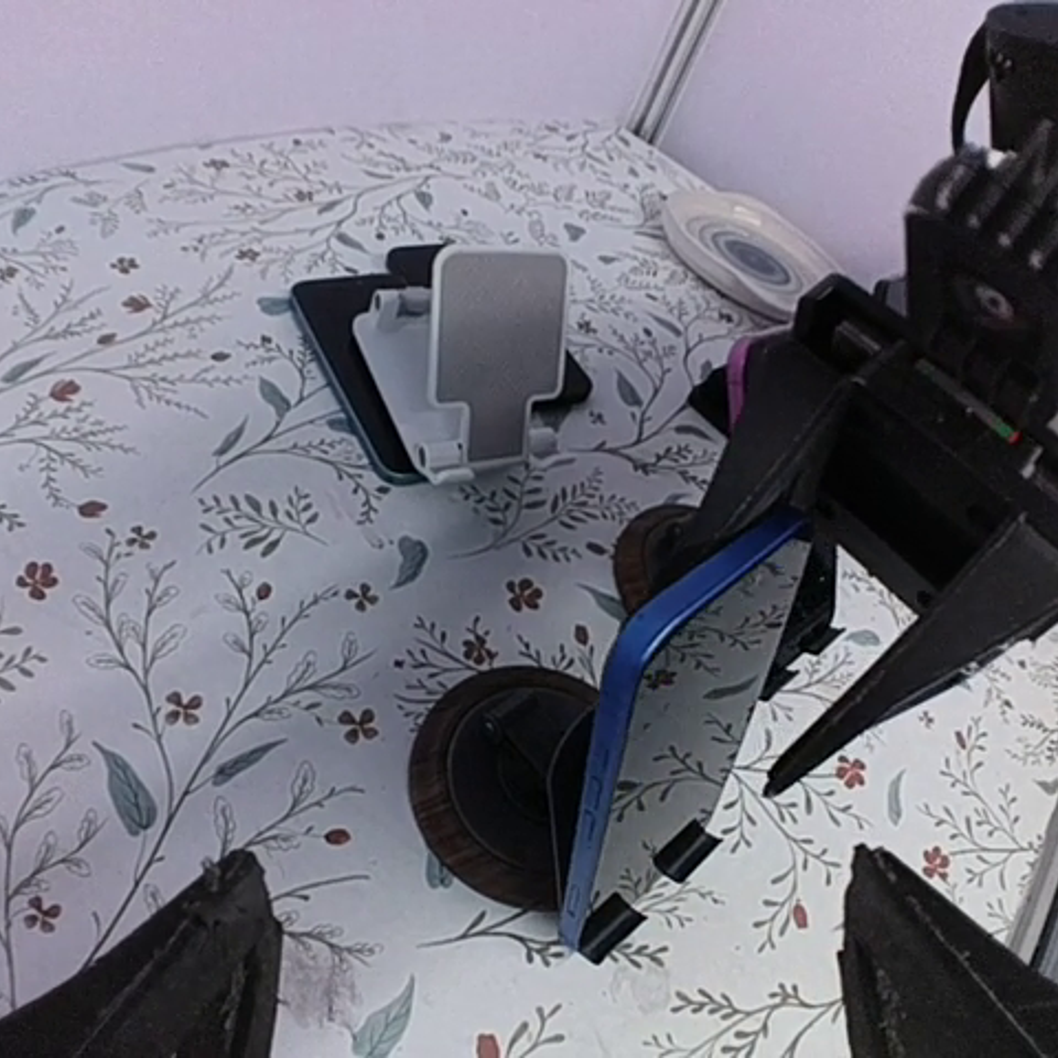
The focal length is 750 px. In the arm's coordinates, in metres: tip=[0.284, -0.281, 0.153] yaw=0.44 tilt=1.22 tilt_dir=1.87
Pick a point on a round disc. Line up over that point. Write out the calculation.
Round disc: pixel (635, 549)
Where the gripper would land: (393, 995)
Offset right in the image ≈ 0.088 m
Offset up in the image ≈ 0.198 m
Image right, in the arm's axes = (cos(yaw), sin(yaw)) = (cos(0.44), sin(0.44)) = (0.905, 0.426)
Image up, in the arm's axes = (-sin(yaw), cos(yaw)) = (-0.426, 0.905)
Move = offset right * image right + offset up * image up = 0.088 * (0.905, 0.426) + 0.198 * (-0.426, 0.905) = (-0.005, 0.217) m
Target = tip + move = (0.284, -0.281) + (-0.005, 0.217) = (0.279, -0.064) m
Length of the move = sqrt((-0.005)^2 + 0.217^2) = 0.217 m
Lined up to begin with (within 0.02 m)? 0.217 >= 0.02, so no
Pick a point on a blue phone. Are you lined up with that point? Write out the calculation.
Blue phone: pixel (688, 660)
Where the gripper would land: (393, 995)
Offset right in the image ≈ 0.034 m
Offset up in the image ≈ 0.057 m
Image right, in the arm's axes = (cos(yaw), sin(yaw)) = (cos(0.44), sin(0.44)) = (0.905, 0.426)
Image up, in the arm's axes = (-sin(yaw), cos(yaw)) = (-0.426, 0.905)
Move = offset right * image right + offset up * image up = 0.034 * (0.905, 0.426) + 0.057 * (-0.426, 0.905) = (0.006, 0.066) m
Target = tip + move = (0.284, -0.281) + (0.006, 0.066) = (0.290, -0.215) m
Length of the move = sqrt(0.006^2 + 0.066^2) = 0.066 m
Lined up (within 0.02 m)? 0.066 >= 0.02, so no
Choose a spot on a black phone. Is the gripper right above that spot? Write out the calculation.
Black phone: pixel (327, 307)
Where the gripper would land: (393, 995)
Offset right in the image ≈ -0.083 m
Offset up in the image ≈ 0.311 m
Image right, in the arm's axes = (cos(yaw), sin(yaw)) = (cos(0.44), sin(0.44)) = (0.905, 0.426)
Image up, in the arm's axes = (-sin(yaw), cos(yaw)) = (-0.426, 0.905)
Move = offset right * image right + offset up * image up = -0.083 * (0.905, 0.426) + 0.311 * (-0.426, 0.905) = (-0.208, 0.246) m
Target = tip + move = (0.284, -0.281) + (-0.208, 0.246) = (0.076, -0.035) m
Length of the move = sqrt((-0.208)^2 + 0.246^2) = 0.322 m
Lined up (within 0.02 m)? 0.322 >= 0.02, so no
